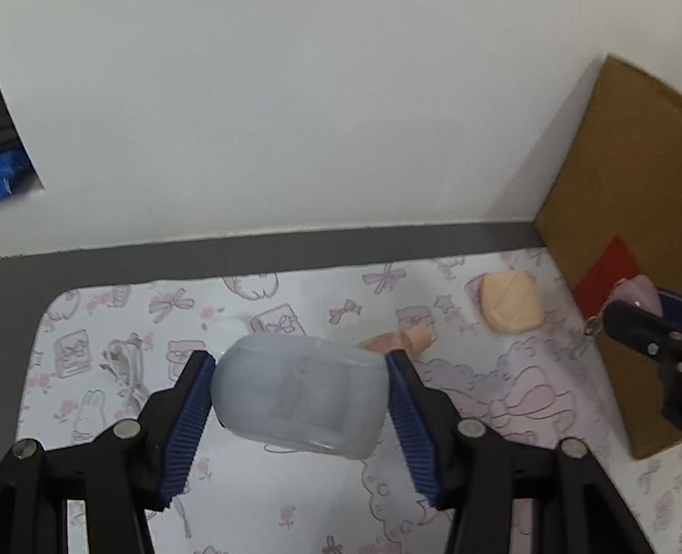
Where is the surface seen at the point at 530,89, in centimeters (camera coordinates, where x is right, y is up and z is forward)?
(16.7, 15.6, 25.4)

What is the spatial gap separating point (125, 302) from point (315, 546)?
0.822 feet

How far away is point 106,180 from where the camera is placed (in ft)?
0.85

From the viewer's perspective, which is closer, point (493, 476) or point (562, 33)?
point (493, 476)

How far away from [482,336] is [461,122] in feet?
0.59

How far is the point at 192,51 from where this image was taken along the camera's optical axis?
0.19 metres

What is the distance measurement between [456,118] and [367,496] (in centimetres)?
29.2

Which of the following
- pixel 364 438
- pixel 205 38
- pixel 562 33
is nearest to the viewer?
pixel 364 438

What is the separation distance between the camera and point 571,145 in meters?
0.31

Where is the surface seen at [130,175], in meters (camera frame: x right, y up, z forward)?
(-0.175, 0.085, 0.261)

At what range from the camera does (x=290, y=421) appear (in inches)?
3.98

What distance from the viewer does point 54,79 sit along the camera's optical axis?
0.569 ft

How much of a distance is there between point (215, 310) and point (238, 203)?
0.319 feet

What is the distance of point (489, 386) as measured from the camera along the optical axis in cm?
26.9

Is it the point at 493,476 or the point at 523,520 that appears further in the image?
the point at 523,520

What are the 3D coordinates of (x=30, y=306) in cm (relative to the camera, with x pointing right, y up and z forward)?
(-30.3, -3.3, 26.5)

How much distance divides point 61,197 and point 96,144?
0.08 meters

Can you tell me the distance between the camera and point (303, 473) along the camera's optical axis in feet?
0.72

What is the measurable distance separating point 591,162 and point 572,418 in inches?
9.02

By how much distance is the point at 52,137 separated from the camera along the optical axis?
20.9cm

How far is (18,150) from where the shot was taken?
235mm

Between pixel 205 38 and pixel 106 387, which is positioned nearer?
pixel 205 38

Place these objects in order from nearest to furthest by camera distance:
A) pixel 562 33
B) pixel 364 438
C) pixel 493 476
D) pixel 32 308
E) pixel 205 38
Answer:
1. pixel 493 476
2. pixel 364 438
3. pixel 205 38
4. pixel 562 33
5. pixel 32 308
